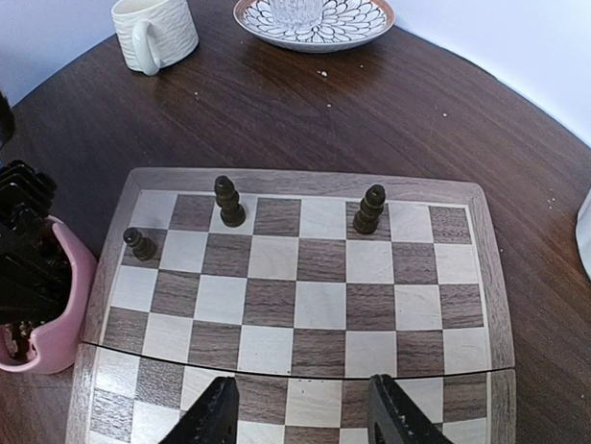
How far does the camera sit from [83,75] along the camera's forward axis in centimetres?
36.6

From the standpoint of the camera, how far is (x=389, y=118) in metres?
0.299

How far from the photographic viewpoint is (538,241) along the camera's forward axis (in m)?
0.232

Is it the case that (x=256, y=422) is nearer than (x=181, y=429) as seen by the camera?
No

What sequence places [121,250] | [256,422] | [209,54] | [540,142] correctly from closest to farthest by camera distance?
[256,422], [121,250], [540,142], [209,54]

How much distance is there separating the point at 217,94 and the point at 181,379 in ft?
0.897

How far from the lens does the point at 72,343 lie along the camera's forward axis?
0.574ft

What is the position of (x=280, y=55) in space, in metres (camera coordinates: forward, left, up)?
(0.355, 0.018, 0.199)

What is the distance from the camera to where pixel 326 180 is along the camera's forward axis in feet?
0.767

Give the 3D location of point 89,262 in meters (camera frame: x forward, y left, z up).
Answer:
(0.202, 0.149, -0.030)

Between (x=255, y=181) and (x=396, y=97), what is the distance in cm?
18.7

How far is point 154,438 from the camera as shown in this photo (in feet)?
0.491

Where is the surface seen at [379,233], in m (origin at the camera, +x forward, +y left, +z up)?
(0.213, -0.056, -0.007)

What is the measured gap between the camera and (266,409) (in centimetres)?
16.1

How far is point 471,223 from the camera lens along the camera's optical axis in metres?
0.215

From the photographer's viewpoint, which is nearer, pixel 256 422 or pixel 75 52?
pixel 256 422

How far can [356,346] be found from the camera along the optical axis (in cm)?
17.8

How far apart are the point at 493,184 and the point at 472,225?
0.081 metres

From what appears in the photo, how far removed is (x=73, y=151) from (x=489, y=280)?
40.4cm

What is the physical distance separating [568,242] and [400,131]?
0.198 meters

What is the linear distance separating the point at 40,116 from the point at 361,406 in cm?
48.1

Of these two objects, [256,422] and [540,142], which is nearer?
[256,422]

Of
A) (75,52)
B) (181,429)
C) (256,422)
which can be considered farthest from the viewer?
(75,52)
